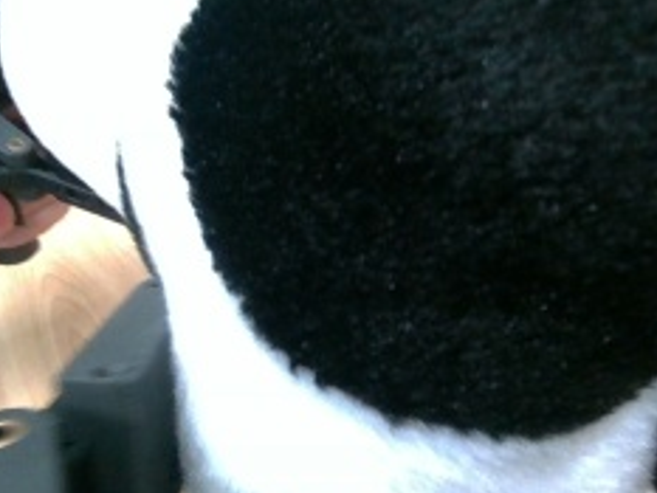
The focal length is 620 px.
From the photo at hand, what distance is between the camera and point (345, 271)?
0.227 ft

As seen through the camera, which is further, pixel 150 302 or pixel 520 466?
pixel 150 302

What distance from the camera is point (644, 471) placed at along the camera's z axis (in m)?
0.072

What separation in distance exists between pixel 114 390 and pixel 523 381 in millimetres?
45

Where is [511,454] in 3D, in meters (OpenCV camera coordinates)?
(0.019, 0.021, 0.061)

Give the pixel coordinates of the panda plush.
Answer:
(517, 173)

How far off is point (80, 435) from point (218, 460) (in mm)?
16

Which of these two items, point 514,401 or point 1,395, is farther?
point 1,395

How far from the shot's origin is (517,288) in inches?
2.55

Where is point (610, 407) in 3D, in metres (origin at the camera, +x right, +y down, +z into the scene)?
(0.034, 0.020, 0.073)

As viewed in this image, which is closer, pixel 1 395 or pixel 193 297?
pixel 193 297

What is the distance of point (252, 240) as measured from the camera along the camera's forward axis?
7.3 centimetres

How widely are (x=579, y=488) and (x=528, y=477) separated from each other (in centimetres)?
1.1

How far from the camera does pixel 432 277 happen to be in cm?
6.7

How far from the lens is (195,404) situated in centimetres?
7.2

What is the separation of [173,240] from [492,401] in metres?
0.044

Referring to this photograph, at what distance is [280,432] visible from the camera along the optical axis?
0.240 feet

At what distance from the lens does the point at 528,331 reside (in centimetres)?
6.7
